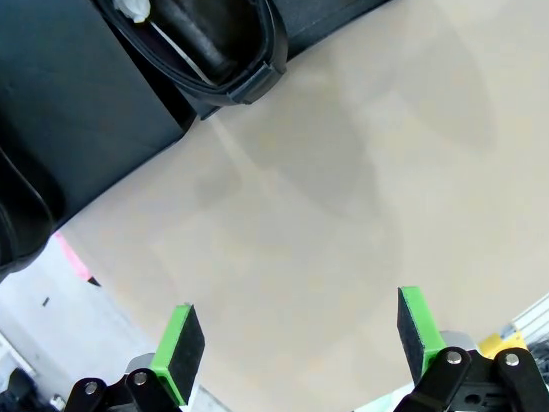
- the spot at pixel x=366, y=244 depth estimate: 14 in.
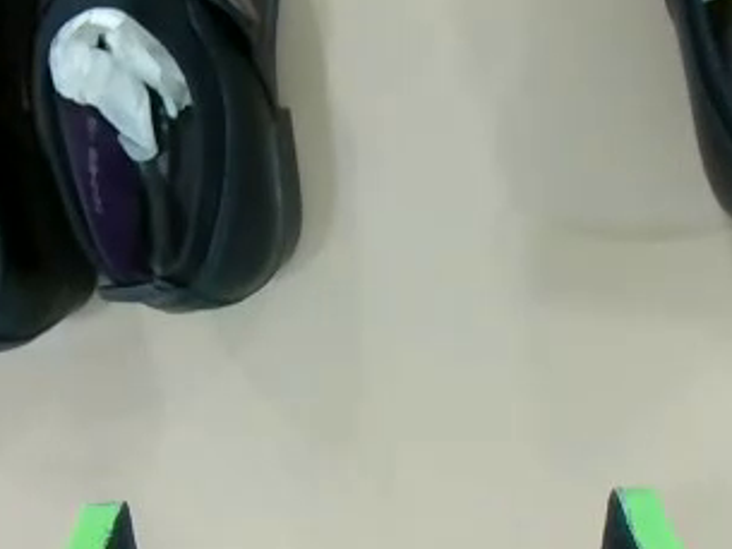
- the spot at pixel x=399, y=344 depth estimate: 15 in.
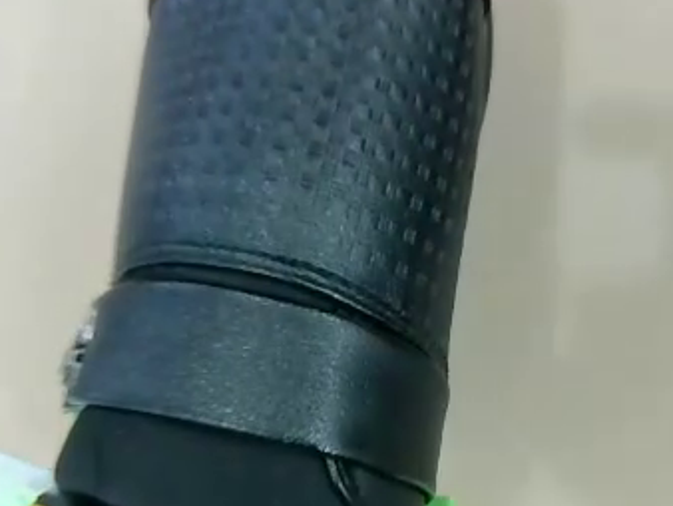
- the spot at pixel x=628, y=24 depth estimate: 9 in.
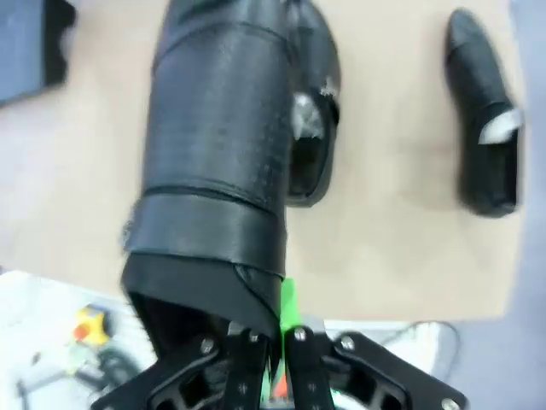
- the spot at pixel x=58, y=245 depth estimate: 20 in.
